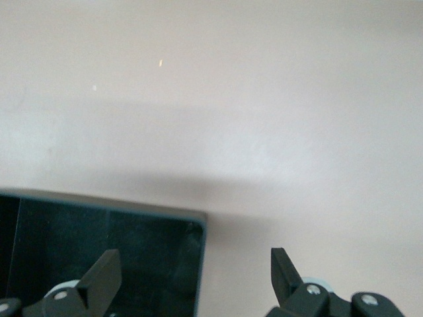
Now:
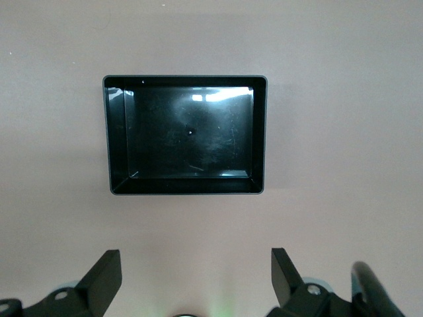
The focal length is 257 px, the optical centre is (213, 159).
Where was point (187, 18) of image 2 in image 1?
[121, 107]
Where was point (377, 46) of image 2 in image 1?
[407, 173]
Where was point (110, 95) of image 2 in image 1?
out of view
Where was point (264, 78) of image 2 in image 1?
[197, 223]
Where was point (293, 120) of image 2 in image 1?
[264, 273]
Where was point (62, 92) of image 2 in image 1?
out of view
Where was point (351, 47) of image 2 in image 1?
[364, 170]
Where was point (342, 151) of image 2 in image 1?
out of view
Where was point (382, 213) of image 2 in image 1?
out of view
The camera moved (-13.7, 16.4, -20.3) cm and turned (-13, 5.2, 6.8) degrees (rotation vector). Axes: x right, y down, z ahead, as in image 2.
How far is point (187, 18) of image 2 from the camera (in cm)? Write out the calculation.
In image 1: (121, 107)
Lens distortion: small
Corrected for the turn = (121, 107) rotated by (13, -5.2, -6.8) degrees = (76, 53)
Disparity in x = 76 - 187 = -111 px
Pixels from centre = 76 - 213 = -137 px
Depth = (focal length * move right - pixels from centre * move ahead) / disparity = (257 * (-13.7) - (-137) * (-20.3)) / (-111) = (-3520.9 - 2781.1) / (-111) = -6302 / (-111) = 56.8 cm
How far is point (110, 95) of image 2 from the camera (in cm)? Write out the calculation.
In image 1: out of view, so can't triangulate
Depth by eye ≈ 52.3 cm
